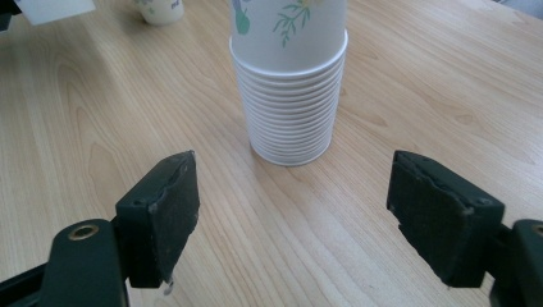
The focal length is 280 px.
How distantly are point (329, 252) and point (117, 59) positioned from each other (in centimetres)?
31.8

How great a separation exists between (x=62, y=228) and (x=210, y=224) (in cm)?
11.7

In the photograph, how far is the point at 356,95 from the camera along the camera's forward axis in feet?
0.880

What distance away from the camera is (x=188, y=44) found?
1.100ft

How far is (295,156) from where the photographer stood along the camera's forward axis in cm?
21.8

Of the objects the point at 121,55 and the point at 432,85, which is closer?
the point at 432,85

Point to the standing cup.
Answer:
[160, 10]

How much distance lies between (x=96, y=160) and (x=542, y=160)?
368 millimetres

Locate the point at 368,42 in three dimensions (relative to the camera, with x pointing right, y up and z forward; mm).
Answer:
(109, 124, 312)

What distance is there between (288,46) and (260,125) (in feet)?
0.225

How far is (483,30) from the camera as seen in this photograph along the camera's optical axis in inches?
12.22

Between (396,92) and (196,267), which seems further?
(396,92)

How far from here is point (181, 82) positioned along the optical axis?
29.7 centimetres

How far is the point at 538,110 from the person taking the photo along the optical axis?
0.798ft

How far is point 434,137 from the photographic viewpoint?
235mm

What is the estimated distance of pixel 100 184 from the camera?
23.3 cm

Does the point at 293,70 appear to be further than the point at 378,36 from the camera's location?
No

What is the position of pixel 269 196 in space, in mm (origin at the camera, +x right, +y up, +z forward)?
(-1, -33, 215)
